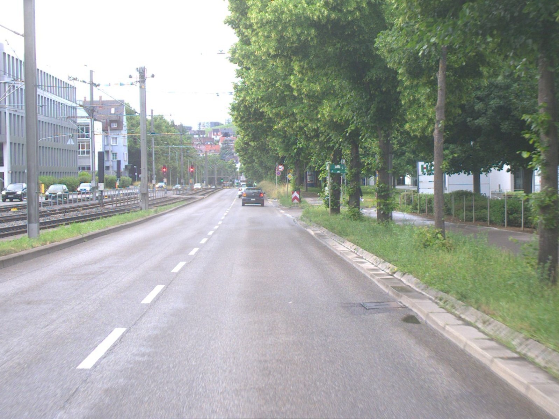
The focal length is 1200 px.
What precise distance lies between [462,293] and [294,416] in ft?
20.6

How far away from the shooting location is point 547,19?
557 inches

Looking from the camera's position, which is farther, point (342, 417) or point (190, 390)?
point (190, 390)

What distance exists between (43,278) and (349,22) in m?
13.4

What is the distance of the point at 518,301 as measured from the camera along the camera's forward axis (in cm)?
1295

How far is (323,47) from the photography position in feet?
115

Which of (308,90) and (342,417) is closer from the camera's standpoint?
(342,417)

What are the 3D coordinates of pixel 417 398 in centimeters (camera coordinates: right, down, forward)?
(101, 138, 876)

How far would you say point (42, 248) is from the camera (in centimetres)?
2747

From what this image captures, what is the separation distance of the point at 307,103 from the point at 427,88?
12061 mm

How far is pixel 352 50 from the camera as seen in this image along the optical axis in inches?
1283

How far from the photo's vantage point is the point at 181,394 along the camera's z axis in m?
8.96

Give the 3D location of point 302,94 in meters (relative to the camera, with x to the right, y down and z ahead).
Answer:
(0.80, -4.06, 42.56)

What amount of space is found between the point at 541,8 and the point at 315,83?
2696cm

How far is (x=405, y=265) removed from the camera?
20317 millimetres

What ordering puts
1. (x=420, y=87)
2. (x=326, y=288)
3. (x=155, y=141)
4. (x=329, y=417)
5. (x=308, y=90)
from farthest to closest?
(x=155, y=141) → (x=308, y=90) → (x=420, y=87) → (x=326, y=288) → (x=329, y=417)

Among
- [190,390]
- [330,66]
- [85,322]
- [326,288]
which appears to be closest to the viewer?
[190,390]

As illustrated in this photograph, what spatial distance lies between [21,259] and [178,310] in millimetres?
9580

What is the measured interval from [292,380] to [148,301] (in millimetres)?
6962

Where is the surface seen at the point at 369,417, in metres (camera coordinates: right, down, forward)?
(0.60, 1.38, 8.02)

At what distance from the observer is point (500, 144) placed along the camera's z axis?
42.8 metres

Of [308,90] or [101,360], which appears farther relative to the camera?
[308,90]

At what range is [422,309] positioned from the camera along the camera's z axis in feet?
48.6
